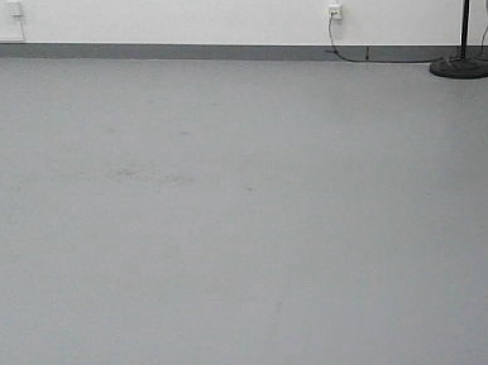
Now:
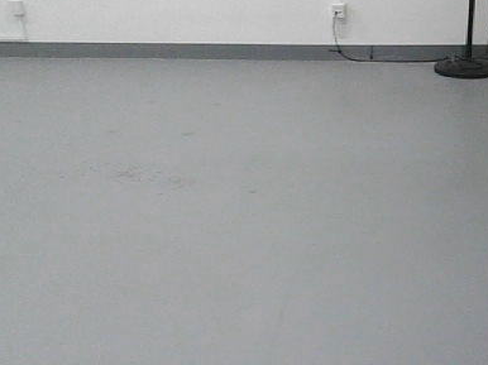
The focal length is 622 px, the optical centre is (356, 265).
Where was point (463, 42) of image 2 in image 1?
[458, 42]
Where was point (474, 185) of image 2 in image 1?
[468, 182]
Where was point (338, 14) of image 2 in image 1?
[334, 15]
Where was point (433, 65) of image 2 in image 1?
[427, 65]
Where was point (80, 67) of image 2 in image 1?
[78, 67]
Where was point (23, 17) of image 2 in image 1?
[21, 17]
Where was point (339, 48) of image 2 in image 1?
[335, 49]
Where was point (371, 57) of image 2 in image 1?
[366, 58]
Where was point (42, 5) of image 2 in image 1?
[40, 6]
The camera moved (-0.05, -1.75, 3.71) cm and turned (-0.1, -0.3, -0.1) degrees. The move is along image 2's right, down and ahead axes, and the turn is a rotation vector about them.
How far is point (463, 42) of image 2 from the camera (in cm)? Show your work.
In image 1: (458, 42)
Lens distortion: small
Without the rotation = (458, 42) rotated by (0.1, 0.3, 0.1) degrees = (462, 41)
Shift in x = 462 − 463 = -1 px, too small to triangulate
Depth ≈ 386.0 cm
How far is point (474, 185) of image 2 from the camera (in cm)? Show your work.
In image 1: (468, 182)
Lens distortion: small
Without the rotation = (468, 182) rotated by (0.1, 0.3, 0.1) degrees = (472, 181)
Shift in y = 181 − 185 = -4 px, too small to triangulate
Depth ≈ 230.5 cm
